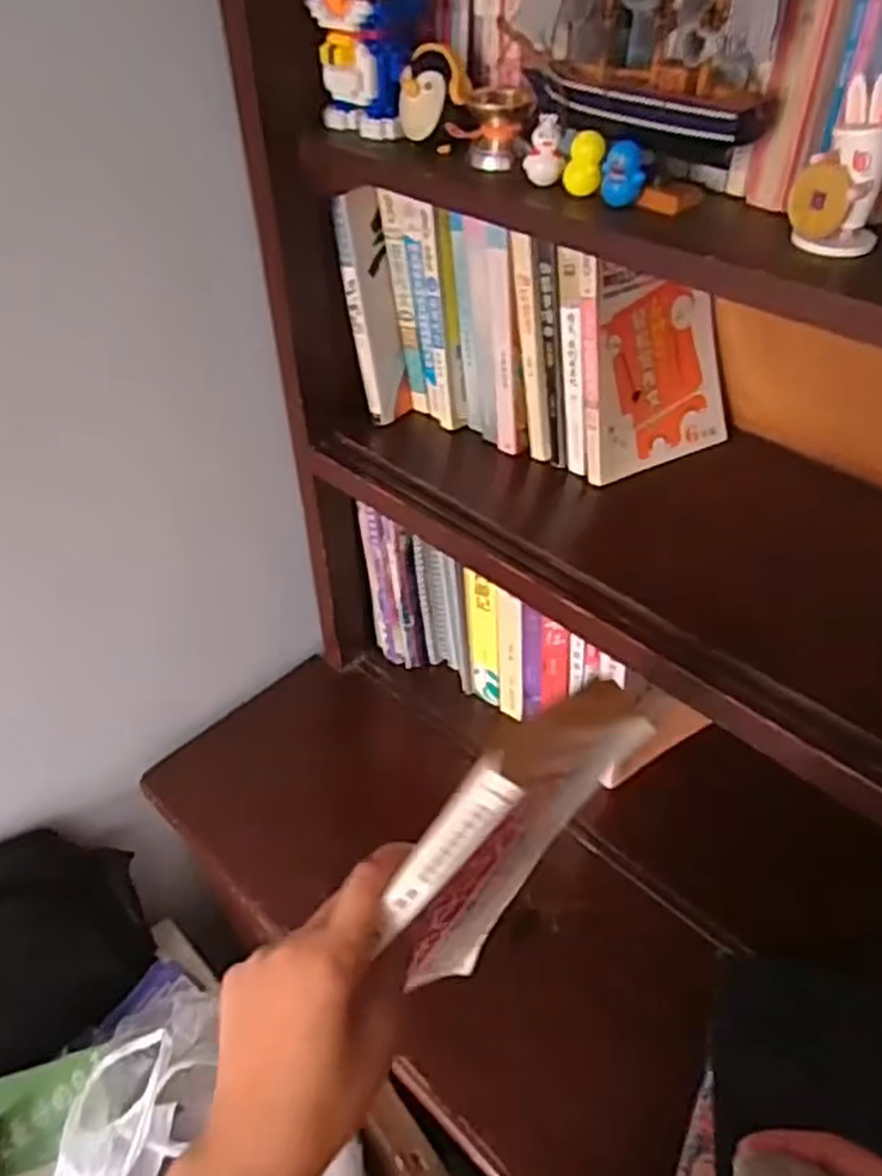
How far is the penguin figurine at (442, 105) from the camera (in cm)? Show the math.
Edges: (439, 42), (439, 154)
Real size ≈ 7.5 cm
Apparent size = 154 − 42 = 112 px
Focal length ≈ 810 px
Distance from the camera = focal length × real size ÷ apparent size = 810 × 7.5 ÷ 112 = 54.2 cm
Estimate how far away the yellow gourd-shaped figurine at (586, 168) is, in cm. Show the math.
Edges: (590, 130), (577, 198)
Real size ≈ 4.1 cm
Apparent size = √((590 − 577)² + (198 − 130)²) = 69 px
Distance from the camera = focal length × real size ÷ apparent size = 810 × 4.1 ÷ 69 = 48.1 cm
